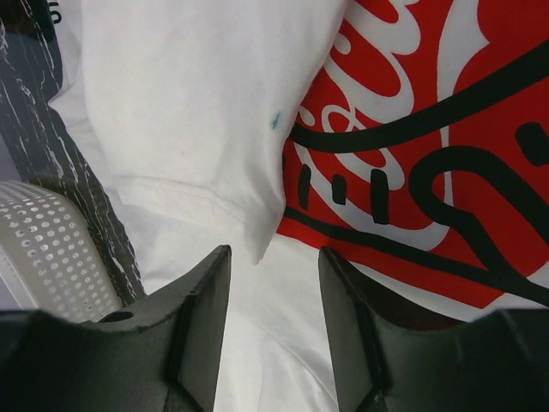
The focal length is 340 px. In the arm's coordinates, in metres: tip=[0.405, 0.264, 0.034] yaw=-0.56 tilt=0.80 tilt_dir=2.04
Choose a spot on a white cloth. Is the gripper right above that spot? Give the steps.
White cloth: pixel (195, 86)
Spot straight below the gripper: (300, 235)
Gap right in the picture ≈ -0.064 m
Gap up in the picture ≈ 0.064 m
Picture right, in the arm's axes = (cos(yaw), sin(yaw)) = (cos(-0.56), sin(-0.56)) = (0.847, -0.531)
Picture up, in the arm's axes = (-sin(yaw), cos(yaw)) = (0.531, 0.847)
Move = gap right * picture right + gap up * picture up = -0.064 * (0.847, -0.531) + 0.064 * (0.531, 0.847) = (-0.020, 0.088) m
Target = tip + move = (0.405, 0.264) + (-0.020, 0.088) = (0.385, 0.352) m
Length of the move = sqrt((-0.020)^2 + 0.088^2) = 0.090 m
Lined up (within 0.02 m)? 0.090 >= 0.02, so no
